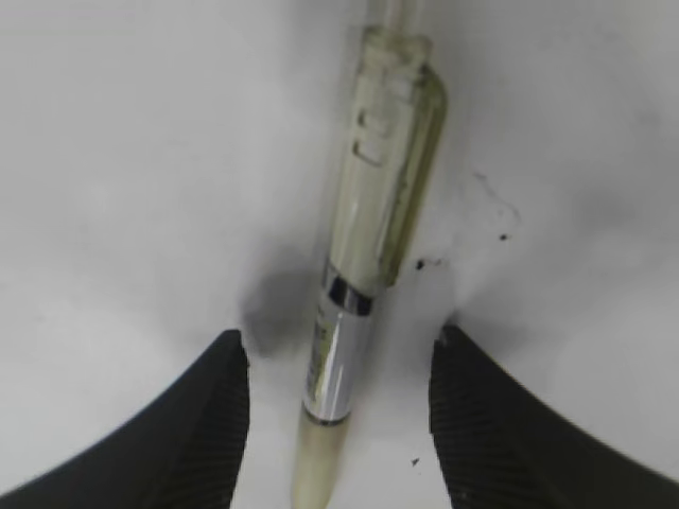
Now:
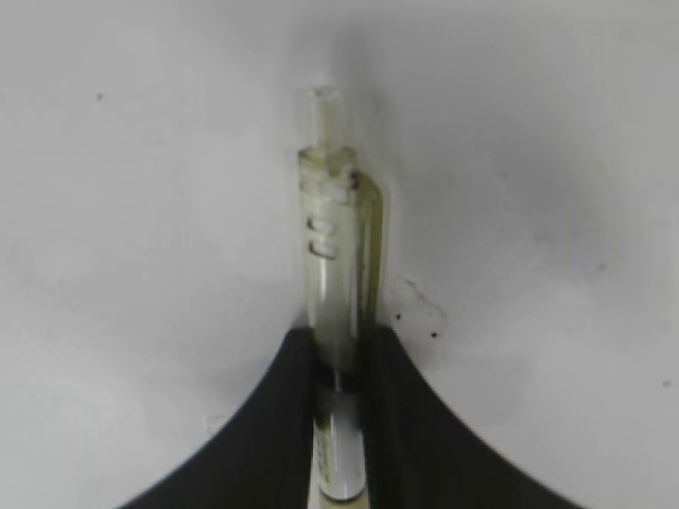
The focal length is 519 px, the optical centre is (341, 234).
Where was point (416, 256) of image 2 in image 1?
[489, 144]
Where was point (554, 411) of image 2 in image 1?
[631, 323]
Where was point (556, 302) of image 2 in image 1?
[647, 199]
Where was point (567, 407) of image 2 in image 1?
[646, 318]
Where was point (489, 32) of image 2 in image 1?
out of view
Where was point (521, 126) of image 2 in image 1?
out of view
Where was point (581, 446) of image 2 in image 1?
[658, 361]
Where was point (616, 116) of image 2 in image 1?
out of view
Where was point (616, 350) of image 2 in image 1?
out of view
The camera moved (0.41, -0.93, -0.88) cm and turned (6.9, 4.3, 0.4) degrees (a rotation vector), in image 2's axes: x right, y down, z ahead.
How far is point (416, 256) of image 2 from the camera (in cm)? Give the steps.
Same point in image 1: (489, 144)
Lens distortion: small
Without the rotation = (489, 144) rotated by (-6.9, -4.3, -0.4) degrees = (446, 208)
Shift in y = 208 − 256 = -48 px
Pixels from centre = 208 − 234 = -26 px
Depth = (focal length × move down − pixels from centre × move ahead) / shift = (519 × (-0.93) − (-26) × (-0.88)) / (-48) = (-482.67 − 22.88) / (-48) = -505.55 / (-48) = 10.5 cm
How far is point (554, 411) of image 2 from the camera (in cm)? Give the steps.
Same point in image 1: (631, 323)
Lens distortion: small
Without the rotation = (631, 323) rotated by (-6.9, -4.3, -0.4) degrees = (590, 382)
Shift in x = 590 − 554 = 36 px
Pixels from centre = 590 − 341 = 249 px
Depth = (focal length × move right − pixels from centre × move ahead) / shift = (519 × 0.41 − 249 × (-0.88)) / 36 = (212.79 − (-219.12)) / 36 = 431.91 / 36 = 12.0 cm
